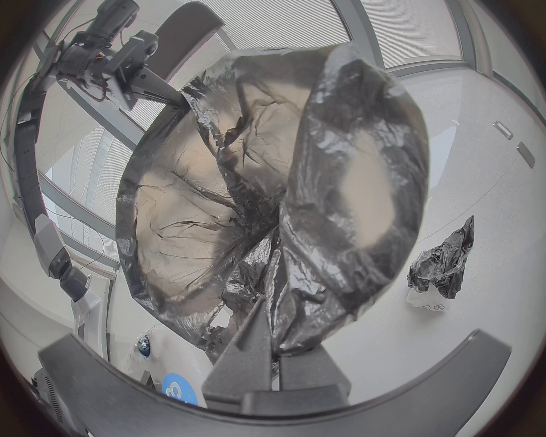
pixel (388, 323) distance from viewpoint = 8.4 in
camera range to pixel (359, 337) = 8.9 in
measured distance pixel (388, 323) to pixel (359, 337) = 2.7 in
